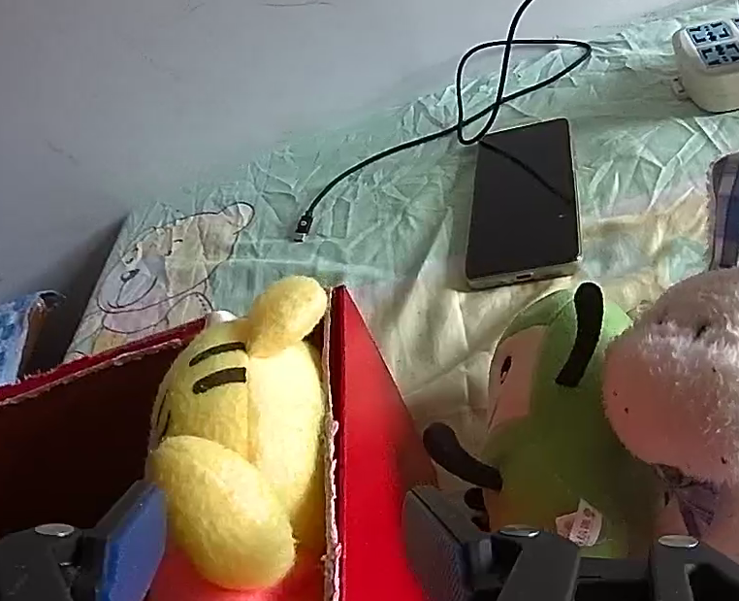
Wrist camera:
pixel x=216, y=220 distance from viewpoint: 62.9 cm
estimated depth of pixel x=452, y=300: 43.7 cm
pixel x=339, y=80 camera depth: 65.3 cm
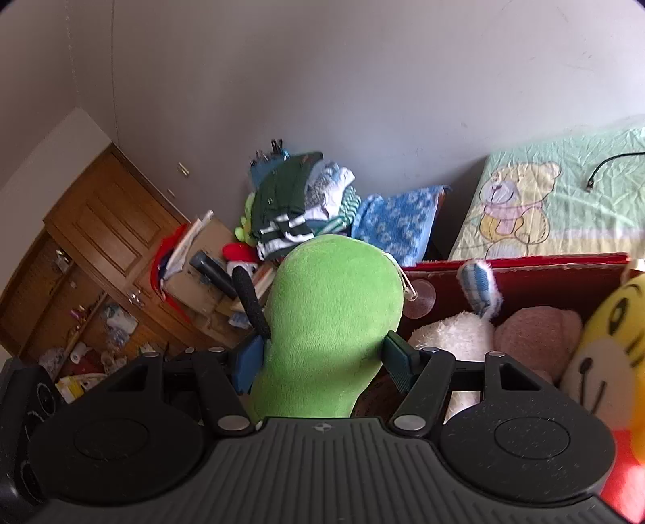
pixel x=344, y=87 distance from viewpoint: 60.8 cm
estimated depth of pixel x=206, y=295: 110.6 cm
pixel x=83, y=211 camera depth: 177.4 cm
